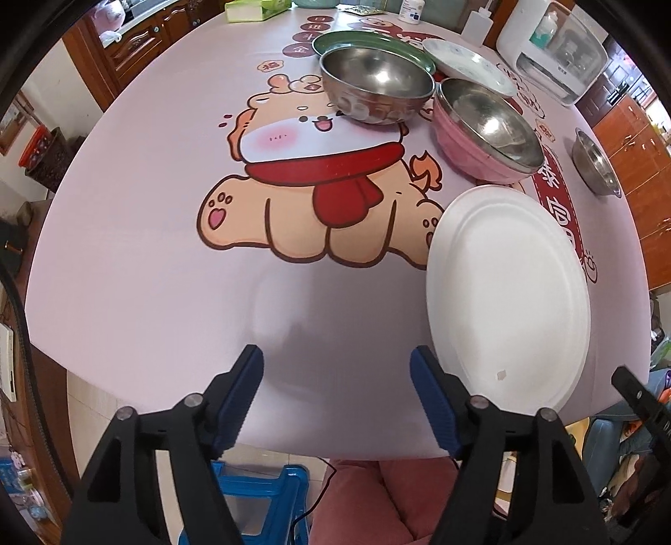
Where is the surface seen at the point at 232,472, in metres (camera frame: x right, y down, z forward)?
(-0.365, 0.681, 0.698)

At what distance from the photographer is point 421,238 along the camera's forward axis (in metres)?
0.195

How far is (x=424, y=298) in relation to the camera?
0.601ft

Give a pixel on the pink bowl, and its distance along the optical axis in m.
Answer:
[469, 146], 0.163 m

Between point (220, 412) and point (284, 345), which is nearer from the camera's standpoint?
point (220, 412)

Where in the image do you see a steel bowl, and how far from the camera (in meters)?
[490, 122], 0.191 meters

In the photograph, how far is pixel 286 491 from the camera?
60.2cm

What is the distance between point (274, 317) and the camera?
171 mm

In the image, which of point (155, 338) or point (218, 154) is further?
point (218, 154)

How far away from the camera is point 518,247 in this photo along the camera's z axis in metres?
0.201

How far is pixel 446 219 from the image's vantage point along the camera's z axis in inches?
7.11

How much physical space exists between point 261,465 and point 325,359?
33.57 inches

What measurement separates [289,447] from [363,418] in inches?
2.19

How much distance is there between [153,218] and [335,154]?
6.74 inches

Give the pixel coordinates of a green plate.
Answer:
[360, 40]

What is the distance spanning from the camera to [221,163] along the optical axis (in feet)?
0.645

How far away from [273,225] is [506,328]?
210 mm

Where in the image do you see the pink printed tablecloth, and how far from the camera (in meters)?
[139, 268], 0.169 meters

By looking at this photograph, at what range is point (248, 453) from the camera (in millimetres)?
739

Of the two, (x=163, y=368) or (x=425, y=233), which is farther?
(x=425, y=233)

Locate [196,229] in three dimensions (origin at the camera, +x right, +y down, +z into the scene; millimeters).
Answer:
(-109, -43, 180)
